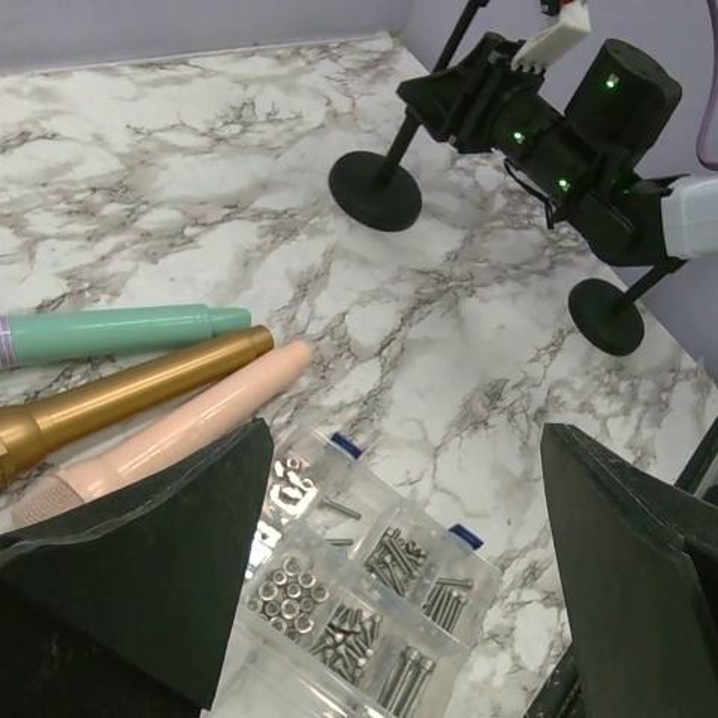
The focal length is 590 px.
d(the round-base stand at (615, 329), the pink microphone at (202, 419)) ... 19.7 inches
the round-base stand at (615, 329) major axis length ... 4.2 inches
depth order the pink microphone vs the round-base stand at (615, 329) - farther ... the round-base stand
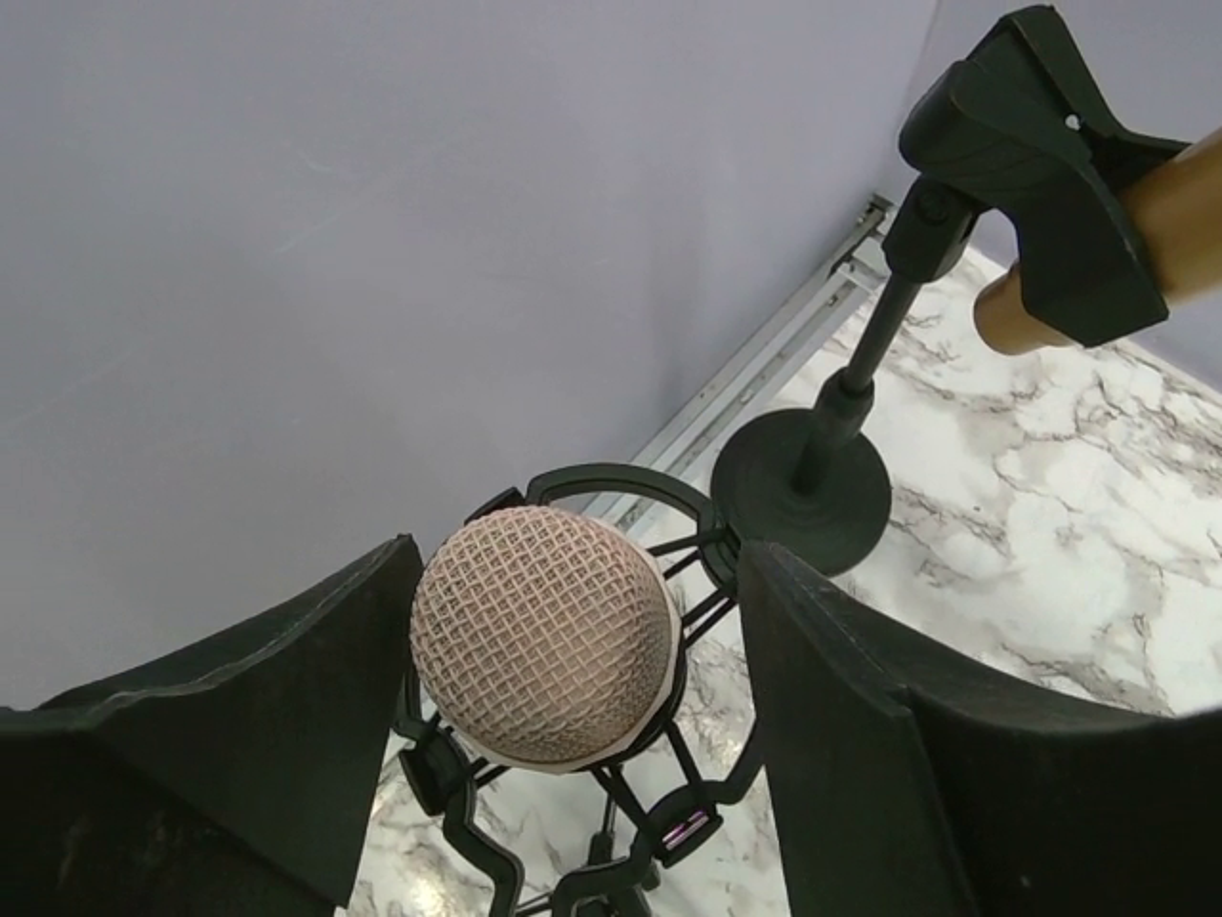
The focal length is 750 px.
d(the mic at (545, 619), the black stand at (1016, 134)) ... 6.2 inches
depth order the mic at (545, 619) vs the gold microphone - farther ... the gold microphone
